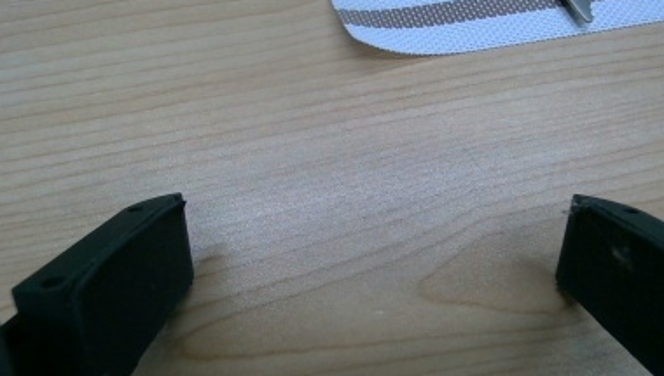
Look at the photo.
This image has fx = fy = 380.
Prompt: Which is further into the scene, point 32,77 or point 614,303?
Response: point 32,77

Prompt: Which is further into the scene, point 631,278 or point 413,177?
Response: point 413,177

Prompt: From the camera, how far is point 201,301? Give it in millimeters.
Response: approx. 92 millimetres

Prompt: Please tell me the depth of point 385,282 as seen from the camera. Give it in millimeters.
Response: approx. 95 millimetres

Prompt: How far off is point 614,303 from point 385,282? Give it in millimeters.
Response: approx. 47 millimetres

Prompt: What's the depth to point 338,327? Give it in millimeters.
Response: approx. 90 millimetres

